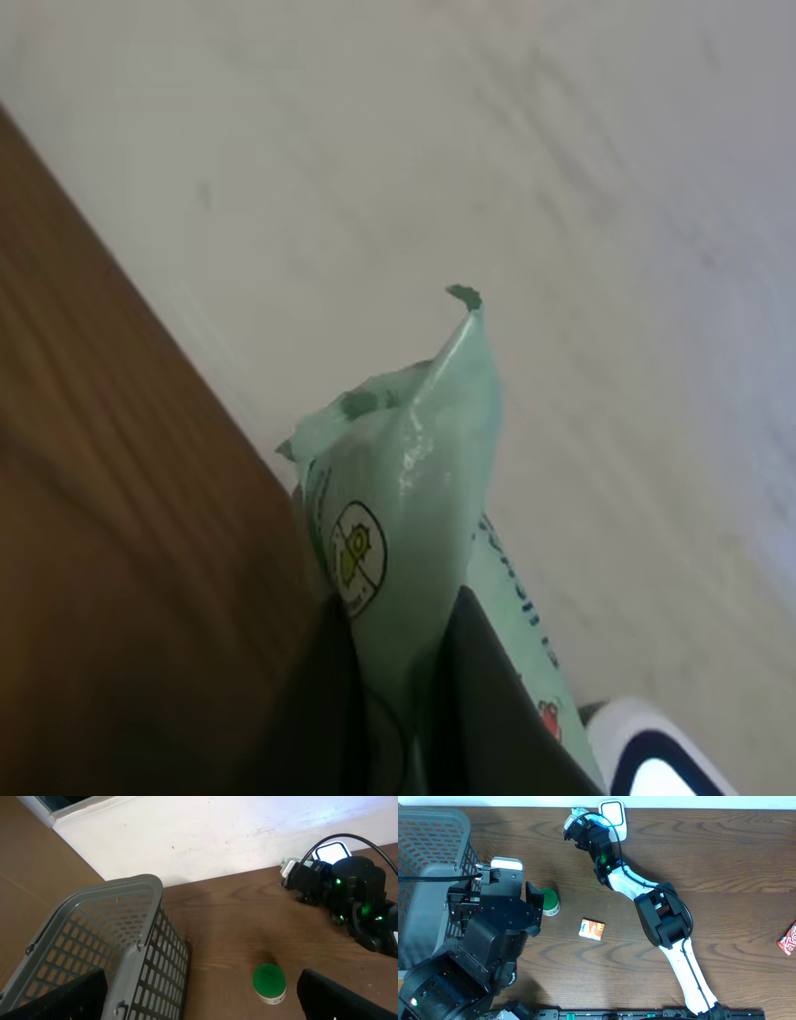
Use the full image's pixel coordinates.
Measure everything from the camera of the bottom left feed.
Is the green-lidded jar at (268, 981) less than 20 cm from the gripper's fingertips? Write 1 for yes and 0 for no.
0
